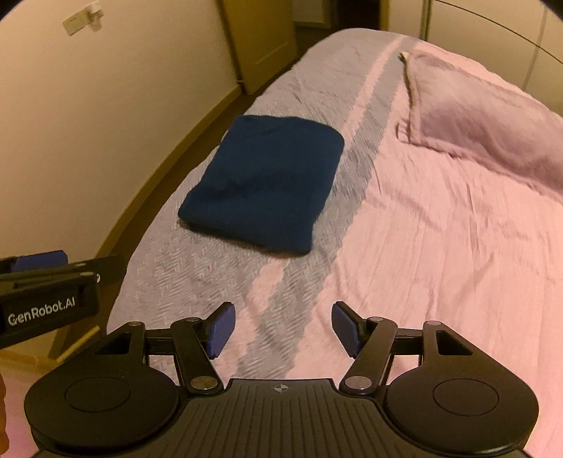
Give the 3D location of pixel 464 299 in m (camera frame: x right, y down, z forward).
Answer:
(0.317, 0.097, 0.359)

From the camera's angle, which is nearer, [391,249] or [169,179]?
[391,249]

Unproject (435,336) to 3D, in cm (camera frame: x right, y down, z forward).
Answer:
(5.3, 3.2, 7.3)

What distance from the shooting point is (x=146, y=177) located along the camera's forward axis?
1411 mm

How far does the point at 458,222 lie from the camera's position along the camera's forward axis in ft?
1.442

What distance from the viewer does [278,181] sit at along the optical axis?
0.459 m

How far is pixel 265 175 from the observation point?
18.34 inches

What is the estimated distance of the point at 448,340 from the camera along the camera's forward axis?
7.2 centimetres

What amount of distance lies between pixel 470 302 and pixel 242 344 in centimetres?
38.2

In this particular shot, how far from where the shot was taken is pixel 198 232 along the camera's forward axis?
0.448m

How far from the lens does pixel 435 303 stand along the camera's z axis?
36.9cm

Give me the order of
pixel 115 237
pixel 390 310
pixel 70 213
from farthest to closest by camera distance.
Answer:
pixel 115 237 > pixel 70 213 > pixel 390 310

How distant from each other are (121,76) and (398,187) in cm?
130.7

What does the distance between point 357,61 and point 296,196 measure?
1.952 ft

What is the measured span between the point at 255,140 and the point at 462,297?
501 mm

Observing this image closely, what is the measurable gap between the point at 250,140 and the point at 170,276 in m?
0.318

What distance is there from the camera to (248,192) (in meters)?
0.453

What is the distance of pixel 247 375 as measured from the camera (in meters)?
0.330

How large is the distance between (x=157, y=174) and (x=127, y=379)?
5.501 feet

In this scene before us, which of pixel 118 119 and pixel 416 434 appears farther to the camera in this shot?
pixel 118 119

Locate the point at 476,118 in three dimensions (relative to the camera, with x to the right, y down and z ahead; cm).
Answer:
(48.7, -30.4, 45.3)

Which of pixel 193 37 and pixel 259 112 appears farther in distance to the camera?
pixel 193 37

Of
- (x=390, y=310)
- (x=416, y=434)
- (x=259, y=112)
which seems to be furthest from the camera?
(x=259, y=112)
